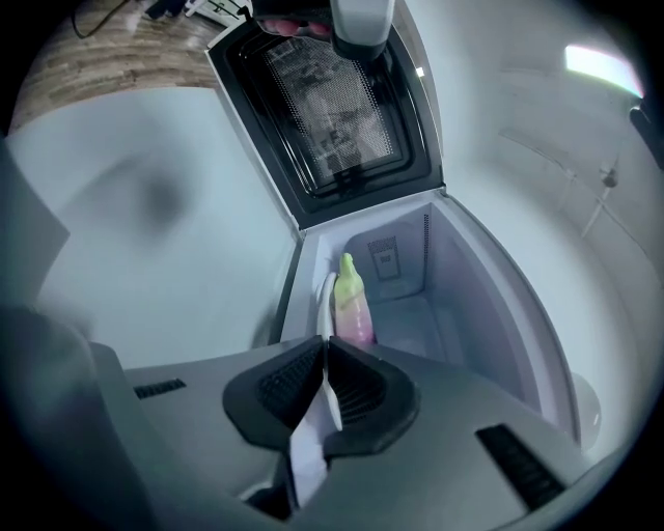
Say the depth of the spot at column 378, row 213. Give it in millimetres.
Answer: That's 226 millimetres.
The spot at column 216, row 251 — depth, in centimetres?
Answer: Estimated at 12.6 centimetres.
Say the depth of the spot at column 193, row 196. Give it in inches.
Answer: About 4.3 inches.
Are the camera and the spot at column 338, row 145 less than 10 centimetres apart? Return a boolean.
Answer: False
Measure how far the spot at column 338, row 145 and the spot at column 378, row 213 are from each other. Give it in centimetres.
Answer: Estimated: 11.4 centimetres.
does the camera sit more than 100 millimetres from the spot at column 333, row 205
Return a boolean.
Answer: True
